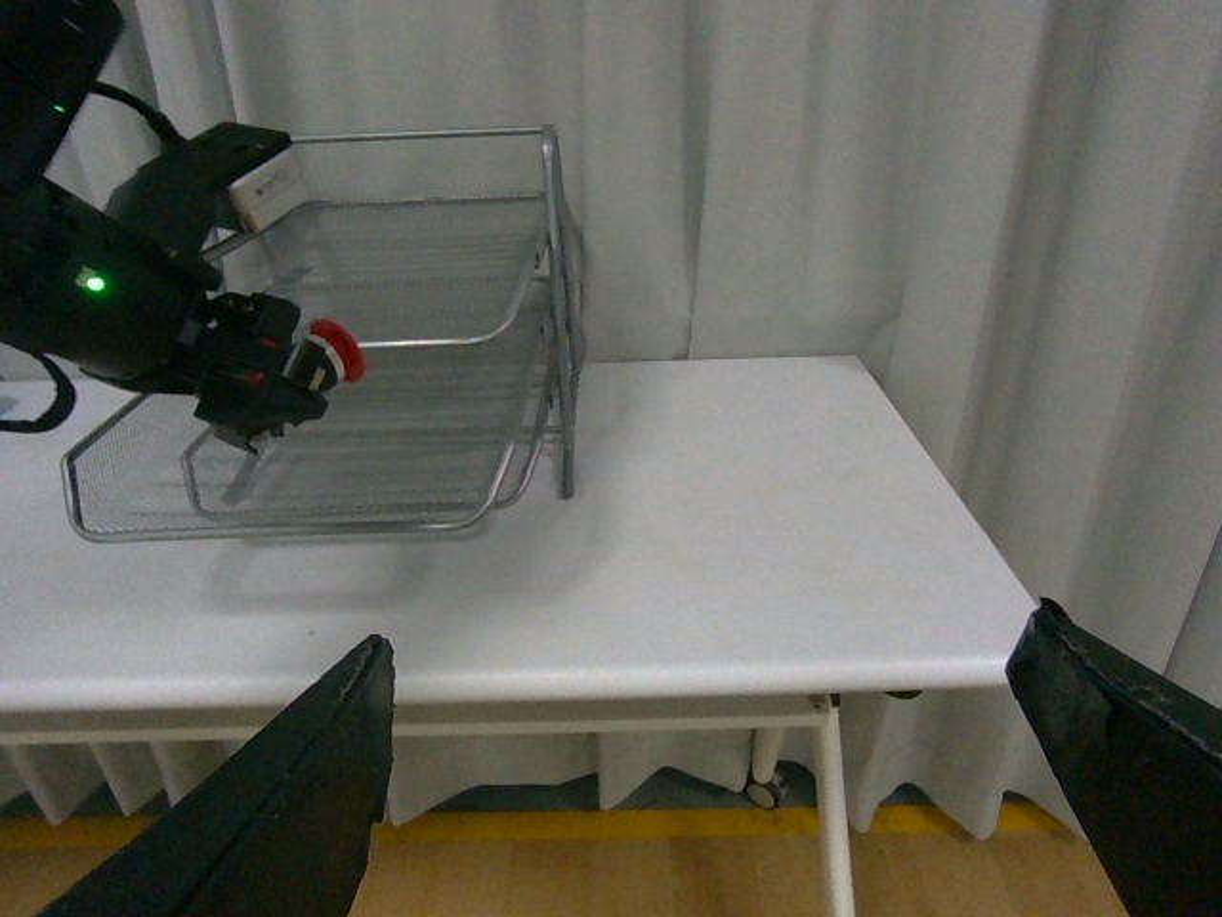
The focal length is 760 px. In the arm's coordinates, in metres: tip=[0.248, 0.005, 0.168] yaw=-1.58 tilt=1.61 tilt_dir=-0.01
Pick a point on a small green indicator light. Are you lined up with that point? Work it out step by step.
Small green indicator light: pixel (92, 287)
Going straight down, the gripper lands: below the image
Error right in the image ≈ -0.206 m
Error up in the image ≈ 0.204 m
Image right, in the arm's axes = (cos(yaw), sin(yaw)) = (cos(-1.58), sin(-1.58)) = (-0.009, -1.000)
Image up, in the arm's axes = (-sin(yaw), cos(yaw)) = (1.000, -0.009)
Move = error right × image right + error up × image up = -0.206 × (-0.009, -1.000) + 0.204 × (1.000, -0.009) = (0.206, 0.204) m
New position = tip + move = (0.248, 0.005) + (0.206, 0.204) = (0.454, 0.209) m
Length of the move = √(0.206² + 0.204²) = 0.290 m
Lined up (within 0.02 m)? 0.290 ≥ 0.02, so no
